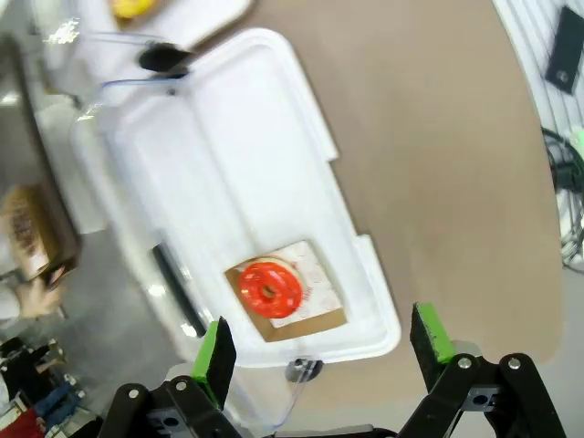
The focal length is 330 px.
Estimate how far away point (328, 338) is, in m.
0.468
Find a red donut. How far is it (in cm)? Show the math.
Location: (270, 286)
Endpoints: (248, 265), (294, 310)
Size in pixels = sqrt((294 - 248)^2 + (310 - 265)^2) = 64 px
Physical size: about 8.7 cm
Distance from the camera = focal length * physical size / size in pixels = 330 * 8.7 / 64 = 44.9 cm
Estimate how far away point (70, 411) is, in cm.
314.0
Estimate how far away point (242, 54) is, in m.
0.365
